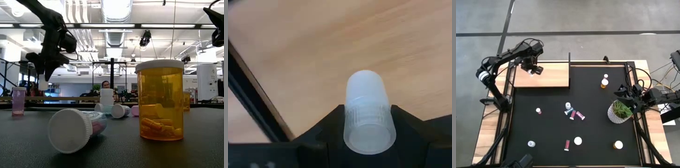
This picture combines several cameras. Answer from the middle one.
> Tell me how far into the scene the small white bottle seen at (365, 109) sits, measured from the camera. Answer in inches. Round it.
4 inches
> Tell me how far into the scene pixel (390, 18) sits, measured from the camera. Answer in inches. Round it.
5 inches
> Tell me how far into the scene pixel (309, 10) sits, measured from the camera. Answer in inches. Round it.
6 inches
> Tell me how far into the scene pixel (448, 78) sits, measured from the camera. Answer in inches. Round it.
6 inches
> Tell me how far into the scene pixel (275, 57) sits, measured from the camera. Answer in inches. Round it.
7 inches
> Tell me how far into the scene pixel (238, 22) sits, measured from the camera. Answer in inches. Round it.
7 inches
